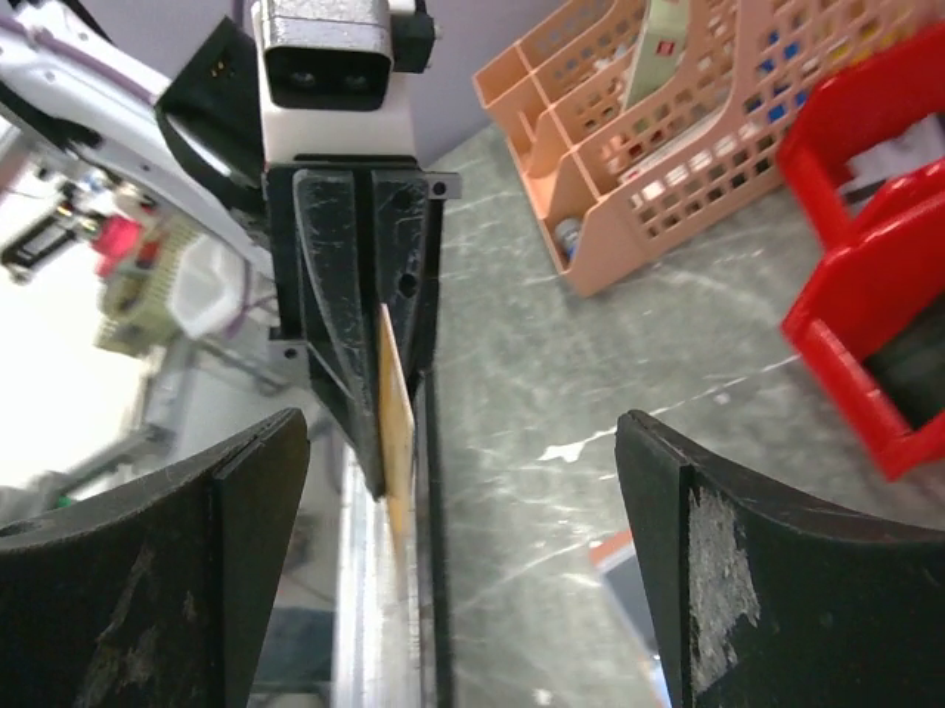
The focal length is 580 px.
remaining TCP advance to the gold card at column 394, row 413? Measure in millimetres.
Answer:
24 millimetres.
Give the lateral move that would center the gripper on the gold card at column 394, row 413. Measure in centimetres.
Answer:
Left 2.6 centimetres.
